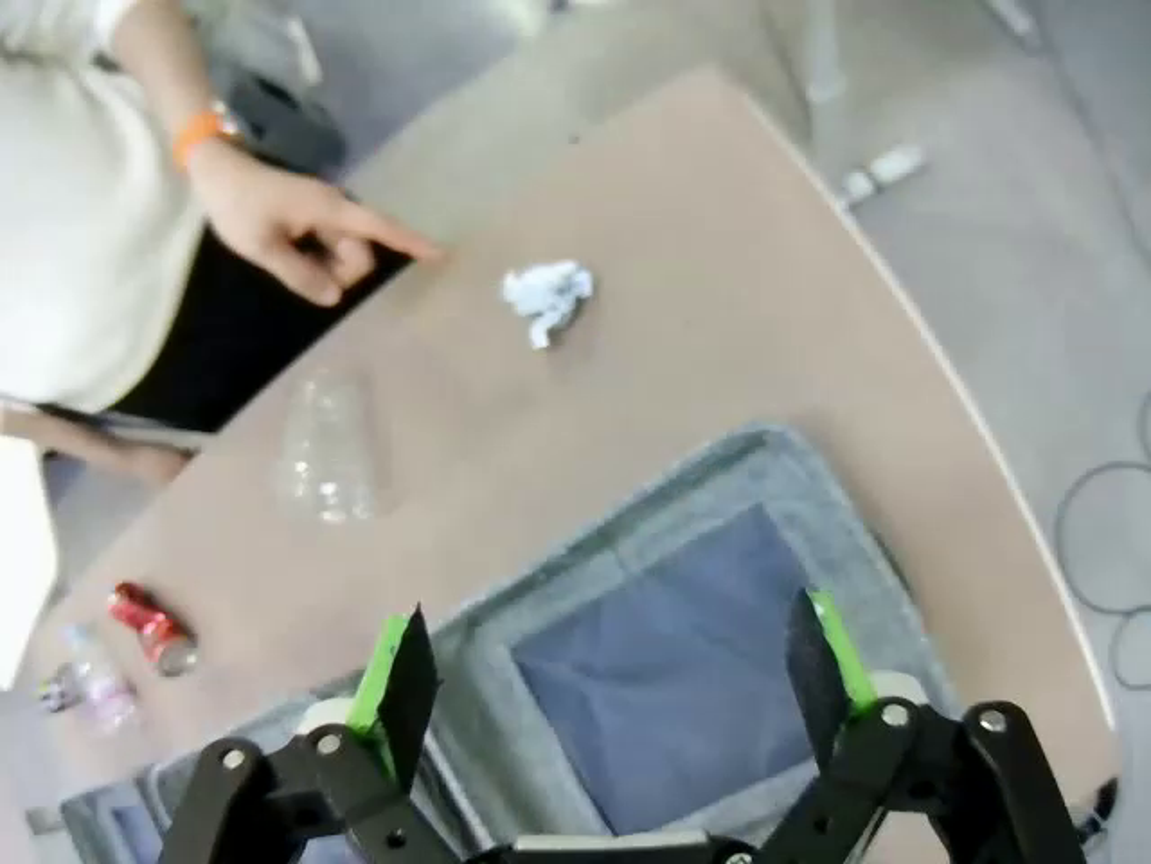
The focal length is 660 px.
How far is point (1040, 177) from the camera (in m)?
1.07
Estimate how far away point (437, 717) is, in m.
0.39
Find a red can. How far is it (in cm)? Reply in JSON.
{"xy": [146, 625], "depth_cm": 57.3}
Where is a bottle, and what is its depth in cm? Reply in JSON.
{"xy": [83, 688], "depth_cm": 60.9}
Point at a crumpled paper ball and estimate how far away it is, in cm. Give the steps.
Location: (547, 301)
Opposite edges: (518, 315), (588, 271)
Apparent size = √((588 - 518)² + (315 - 271)²) = 83 px
Actual size ≈ 5.8 cm
Depth = focal length × actual size / apparent size = 660 × 5.8 / 83 = 46.1 cm
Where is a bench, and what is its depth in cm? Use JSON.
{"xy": [722, 252], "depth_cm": 43.0}
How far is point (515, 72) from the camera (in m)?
1.54
